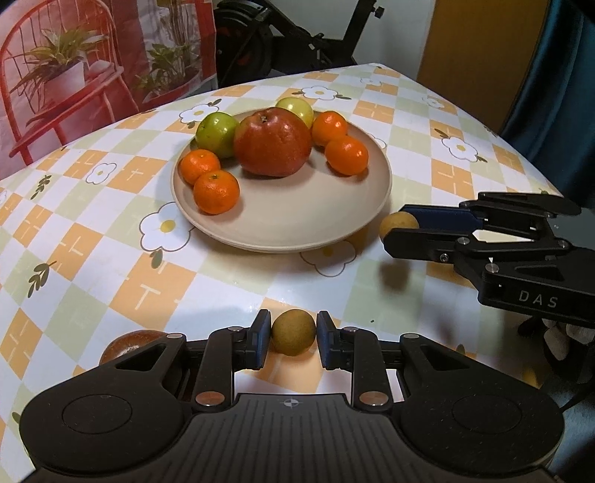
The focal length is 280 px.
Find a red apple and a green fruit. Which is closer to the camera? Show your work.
Red apple: pixel (271, 139), depth ~ 21.2 cm
Green fruit: pixel (294, 327), depth ~ 14.7 cm
Depths: 14.7 < 21.2
Closer: green fruit
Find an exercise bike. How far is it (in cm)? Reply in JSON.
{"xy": [248, 51], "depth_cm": 102.6}
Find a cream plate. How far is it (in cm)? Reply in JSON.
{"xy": [312, 208], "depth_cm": 23.2}
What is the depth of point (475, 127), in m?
0.349
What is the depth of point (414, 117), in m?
0.342
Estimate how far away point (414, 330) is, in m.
0.178
